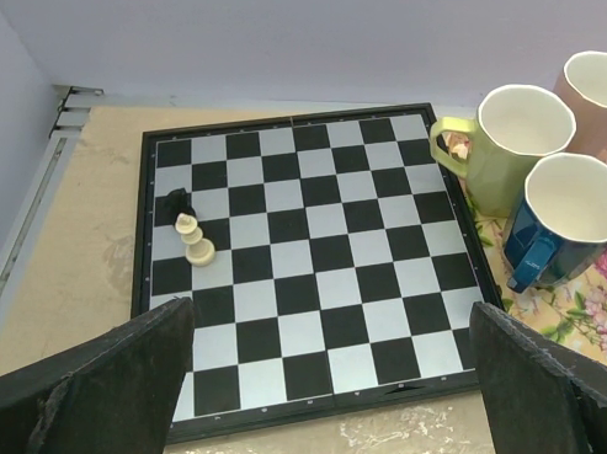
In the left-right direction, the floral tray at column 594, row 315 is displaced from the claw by 9 inches right.
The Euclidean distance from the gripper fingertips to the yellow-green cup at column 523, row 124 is 14 inches.
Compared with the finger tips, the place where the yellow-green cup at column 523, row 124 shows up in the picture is higher.
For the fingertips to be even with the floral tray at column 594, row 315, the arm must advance 6 inches.
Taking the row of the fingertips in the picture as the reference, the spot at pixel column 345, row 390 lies below it.
